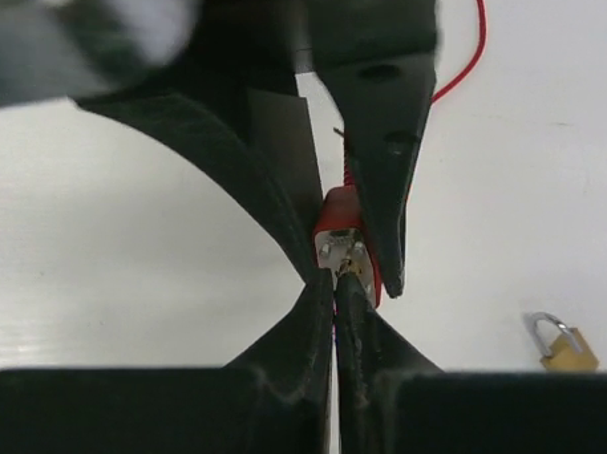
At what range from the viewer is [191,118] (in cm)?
10.5

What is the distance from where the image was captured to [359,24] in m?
0.083

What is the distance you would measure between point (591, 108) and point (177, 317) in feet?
1.593

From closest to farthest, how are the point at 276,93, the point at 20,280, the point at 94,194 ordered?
the point at 276,93 → the point at 20,280 → the point at 94,194

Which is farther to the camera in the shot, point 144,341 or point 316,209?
point 144,341

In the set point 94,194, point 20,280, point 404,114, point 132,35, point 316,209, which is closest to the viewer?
point 132,35

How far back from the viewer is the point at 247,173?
13.1 centimetres

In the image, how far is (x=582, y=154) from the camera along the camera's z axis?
52.4 centimetres

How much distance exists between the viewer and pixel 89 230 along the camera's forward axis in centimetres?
33.0

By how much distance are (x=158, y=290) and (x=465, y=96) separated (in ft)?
1.062

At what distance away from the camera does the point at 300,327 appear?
9.9 cm

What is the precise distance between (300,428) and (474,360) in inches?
15.98

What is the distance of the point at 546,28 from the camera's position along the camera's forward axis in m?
0.545

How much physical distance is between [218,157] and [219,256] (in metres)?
0.238

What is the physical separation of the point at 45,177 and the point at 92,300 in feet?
0.265

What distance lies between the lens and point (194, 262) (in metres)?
0.349

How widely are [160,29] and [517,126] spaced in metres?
0.508

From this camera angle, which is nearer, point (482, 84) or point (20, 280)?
point (20, 280)

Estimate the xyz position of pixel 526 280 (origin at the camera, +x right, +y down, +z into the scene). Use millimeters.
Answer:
(201, 49, 457)

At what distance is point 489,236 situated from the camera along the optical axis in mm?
451

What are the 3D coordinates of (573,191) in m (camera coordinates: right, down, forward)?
(0.273, -0.036, 0.507)

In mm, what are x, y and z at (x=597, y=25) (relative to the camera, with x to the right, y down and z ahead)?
(345, -237, 582)

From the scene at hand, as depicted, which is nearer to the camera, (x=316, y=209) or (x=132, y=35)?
(x=132, y=35)
